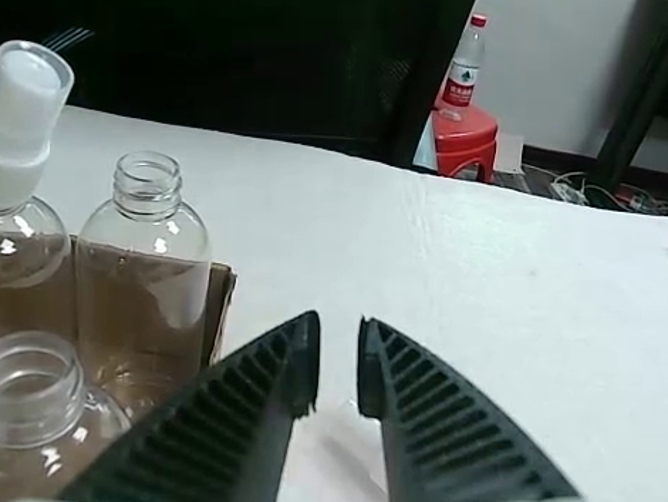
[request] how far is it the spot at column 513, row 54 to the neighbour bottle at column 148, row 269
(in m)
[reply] About 2.19 meters, straight-line.
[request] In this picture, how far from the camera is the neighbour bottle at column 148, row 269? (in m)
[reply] 0.21 meters or so.
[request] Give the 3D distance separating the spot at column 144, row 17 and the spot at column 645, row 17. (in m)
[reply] ~1.97 meters
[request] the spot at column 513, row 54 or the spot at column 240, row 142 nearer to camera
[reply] That would be the spot at column 240, row 142.
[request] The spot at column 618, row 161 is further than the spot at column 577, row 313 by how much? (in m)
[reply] Just about 1.80 meters.
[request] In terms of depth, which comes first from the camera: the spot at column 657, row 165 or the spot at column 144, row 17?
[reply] the spot at column 144, row 17
